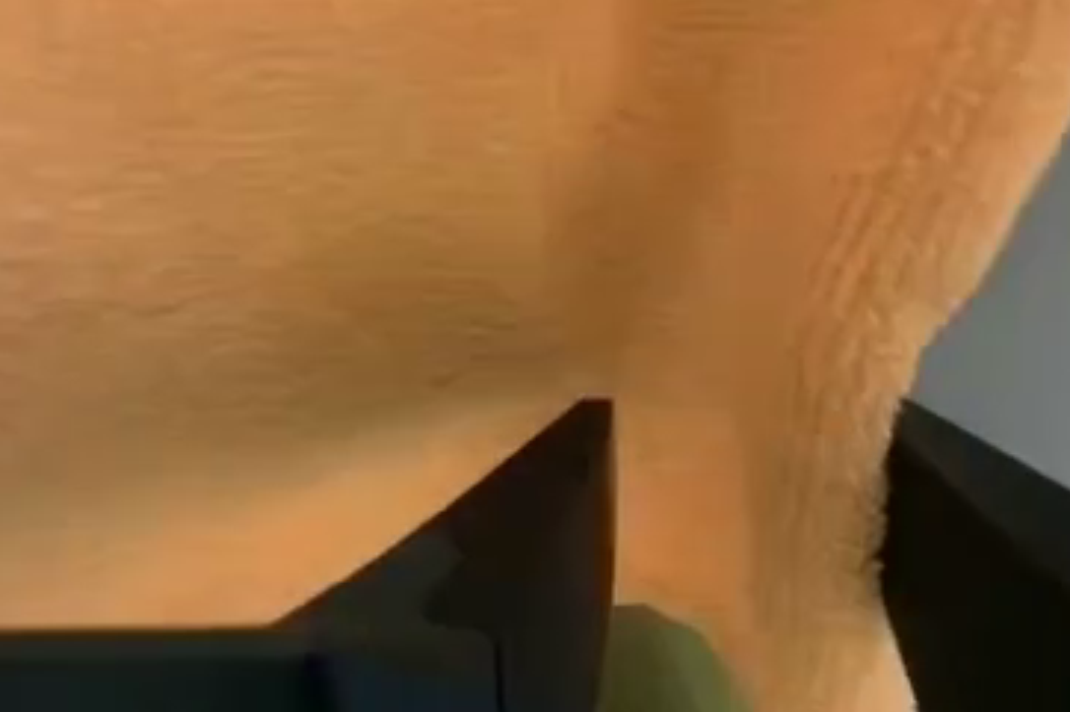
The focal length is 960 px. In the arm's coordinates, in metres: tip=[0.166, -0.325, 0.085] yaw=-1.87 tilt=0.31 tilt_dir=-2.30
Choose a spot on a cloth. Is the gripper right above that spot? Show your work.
Cloth: pixel (761, 530)
Spot straight below the gripper: (732, 439)
Gap right in the picture ≈ 0.000 m
Gap up in the picture ≈ -0.008 m
Picture right, in the arm's axes = (cos(yaw), sin(yaw)) = (cos(-1.87), sin(-1.87)) = (-0.295, -0.956)
Picture up, in the arm's axes = (-sin(yaw), cos(yaw)) = (0.956, -0.295)
Move = gap right × picture right + gap up × picture up = 0.000 × (-0.295, -0.956) + (-0.008) × (0.956, -0.295) = (-0.008, 0.002) m
Goal = tip + move = (0.166, -0.325) + (-0.008, 0.002) = (0.158, -0.323) m
Length of the move = √((-0.008)² + 0.002²) = 0.008 m
Lined up (within 0.02 m)? 0.008 < 0.02, so yes
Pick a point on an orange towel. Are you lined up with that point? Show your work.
Orange towel: pixel (285, 119)
Spot straight below the gripper: (732, 439)
Gap right in the picture ≈ -0.046 m
Gap up in the picture ≈ 0.030 m
Picture right, in the arm's axes = (cos(yaw), sin(yaw)) = (cos(-1.87), sin(-1.87)) = (-0.295, -0.956)
Picture up, in the arm's axes = (-sin(yaw), cos(yaw)) = (0.956, -0.295)
Move = gap right × picture right + gap up × picture up = -0.046 × (-0.295, -0.956) + 0.030 × (0.956, -0.295) = (0.042, 0.035) m
Goal = tip + move = (0.166, -0.325) + (0.042, 0.035) = (0.208, -0.290) m
Length of the move = √(0.042² + 0.035²) = 0.055 m
Lined up (within 0.02 m)? 0.055 ≥ 0.02, so no
